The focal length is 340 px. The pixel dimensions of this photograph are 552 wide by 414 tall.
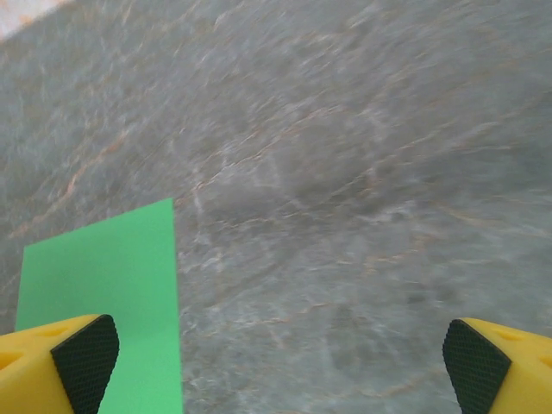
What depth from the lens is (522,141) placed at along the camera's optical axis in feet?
0.626

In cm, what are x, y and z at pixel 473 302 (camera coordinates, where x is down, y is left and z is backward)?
(5.3, -10.4, -18.0)

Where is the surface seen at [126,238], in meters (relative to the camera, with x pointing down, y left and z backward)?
(0.030, 0.132, -0.290)

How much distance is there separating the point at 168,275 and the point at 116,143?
0.497ft

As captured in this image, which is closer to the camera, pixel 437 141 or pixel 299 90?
pixel 437 141

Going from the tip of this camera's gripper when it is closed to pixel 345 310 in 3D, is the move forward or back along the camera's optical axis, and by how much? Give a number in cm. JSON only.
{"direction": "forward", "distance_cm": 11.1}

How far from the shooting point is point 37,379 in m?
0.065

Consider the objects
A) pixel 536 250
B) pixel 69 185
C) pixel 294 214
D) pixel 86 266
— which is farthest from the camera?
pixel 69 185

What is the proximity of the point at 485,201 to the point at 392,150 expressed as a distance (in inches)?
2.45

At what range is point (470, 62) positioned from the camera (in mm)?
214

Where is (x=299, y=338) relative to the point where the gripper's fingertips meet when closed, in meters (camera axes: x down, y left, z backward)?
(0.049, -0.012, -0.118)

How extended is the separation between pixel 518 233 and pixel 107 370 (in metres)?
0.199

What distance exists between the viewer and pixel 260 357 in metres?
0.218

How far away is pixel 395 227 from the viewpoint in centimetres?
20.6

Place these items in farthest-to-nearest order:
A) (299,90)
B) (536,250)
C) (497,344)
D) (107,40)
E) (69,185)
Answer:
(107,40) → (69,185) → (299,90) → (536,250) → (497,344)

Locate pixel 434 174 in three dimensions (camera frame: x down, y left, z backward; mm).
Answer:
(-18, -94, -205)

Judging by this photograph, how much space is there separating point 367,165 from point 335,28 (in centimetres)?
11.9

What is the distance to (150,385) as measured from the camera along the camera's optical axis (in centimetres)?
24.4

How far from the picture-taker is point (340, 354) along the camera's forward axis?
199 mm

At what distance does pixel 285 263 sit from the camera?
22.8cm

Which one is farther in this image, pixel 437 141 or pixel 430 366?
pixel 437 141

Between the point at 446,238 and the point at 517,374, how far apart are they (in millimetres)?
138

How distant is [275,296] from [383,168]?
11.0 centimetres

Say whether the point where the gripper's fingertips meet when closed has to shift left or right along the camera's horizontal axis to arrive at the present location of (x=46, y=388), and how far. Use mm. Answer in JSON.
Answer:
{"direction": "left", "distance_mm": 47}

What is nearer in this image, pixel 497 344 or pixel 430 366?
pixel 497 344

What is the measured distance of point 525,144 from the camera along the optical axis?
19.0 cm

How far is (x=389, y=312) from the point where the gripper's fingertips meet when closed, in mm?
123
